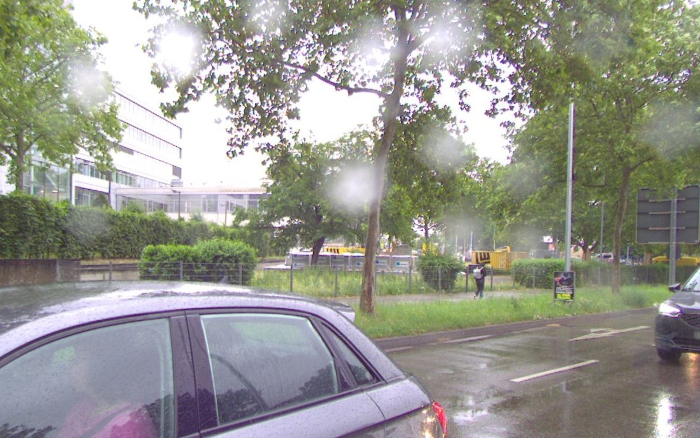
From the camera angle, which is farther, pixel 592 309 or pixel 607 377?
pixel 592 309

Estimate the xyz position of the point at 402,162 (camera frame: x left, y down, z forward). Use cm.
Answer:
(-135, -145, 1676)

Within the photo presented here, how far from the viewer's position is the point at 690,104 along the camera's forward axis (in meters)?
24.6

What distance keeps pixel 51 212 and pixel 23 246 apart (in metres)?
1.64

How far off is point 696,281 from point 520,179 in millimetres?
16507

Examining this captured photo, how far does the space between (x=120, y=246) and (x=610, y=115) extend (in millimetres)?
19066

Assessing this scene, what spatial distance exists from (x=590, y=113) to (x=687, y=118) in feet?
14.1

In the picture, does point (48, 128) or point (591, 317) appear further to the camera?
point (48, 128)

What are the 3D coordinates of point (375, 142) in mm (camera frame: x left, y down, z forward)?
(-660, -2068, 17547)

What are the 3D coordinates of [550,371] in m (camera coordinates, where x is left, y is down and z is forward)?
(-2.78, 2.07, 8.87)

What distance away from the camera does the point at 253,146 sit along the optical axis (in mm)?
14725

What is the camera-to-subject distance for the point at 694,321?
32.4 ft

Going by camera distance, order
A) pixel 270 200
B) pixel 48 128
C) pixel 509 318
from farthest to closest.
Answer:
pixel 270 200, pixel 48 128, pixel 509 318

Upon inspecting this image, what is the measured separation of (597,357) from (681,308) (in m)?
1.44

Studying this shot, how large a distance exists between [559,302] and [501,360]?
10.6 metres

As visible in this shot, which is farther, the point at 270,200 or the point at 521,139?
the point at 270,200

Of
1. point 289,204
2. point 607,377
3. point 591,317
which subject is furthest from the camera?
point 289,204

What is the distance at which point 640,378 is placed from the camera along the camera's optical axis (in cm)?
845

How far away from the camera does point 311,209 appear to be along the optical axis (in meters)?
33.0

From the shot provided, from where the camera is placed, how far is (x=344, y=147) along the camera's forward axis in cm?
3598

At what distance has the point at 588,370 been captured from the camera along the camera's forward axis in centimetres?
904

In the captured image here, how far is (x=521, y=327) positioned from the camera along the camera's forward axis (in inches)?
592

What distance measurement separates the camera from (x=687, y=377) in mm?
8949
